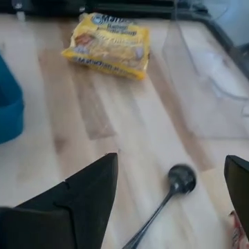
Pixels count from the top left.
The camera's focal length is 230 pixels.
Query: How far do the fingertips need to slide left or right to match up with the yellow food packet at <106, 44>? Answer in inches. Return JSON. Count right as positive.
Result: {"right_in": -3.3}
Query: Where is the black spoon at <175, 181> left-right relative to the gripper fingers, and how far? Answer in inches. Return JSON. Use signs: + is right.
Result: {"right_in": 0.8}
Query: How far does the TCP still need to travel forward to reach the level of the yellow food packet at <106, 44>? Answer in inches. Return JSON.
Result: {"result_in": 11.2}
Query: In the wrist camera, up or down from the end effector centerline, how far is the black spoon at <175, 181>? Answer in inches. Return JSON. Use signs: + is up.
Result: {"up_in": -4.4}
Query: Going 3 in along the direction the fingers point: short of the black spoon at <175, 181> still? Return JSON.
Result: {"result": true}
